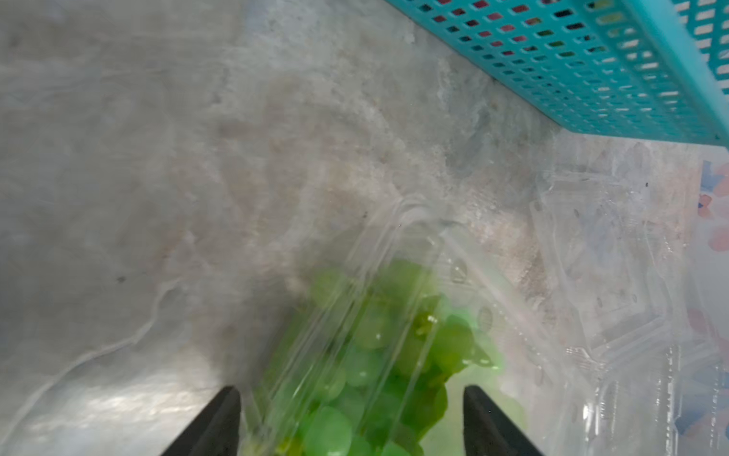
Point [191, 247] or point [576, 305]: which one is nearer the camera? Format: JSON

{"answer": "point [191, 247]"}

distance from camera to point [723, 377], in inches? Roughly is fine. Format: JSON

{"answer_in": 20}

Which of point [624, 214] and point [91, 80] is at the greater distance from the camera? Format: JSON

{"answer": "point [624, 214]"}

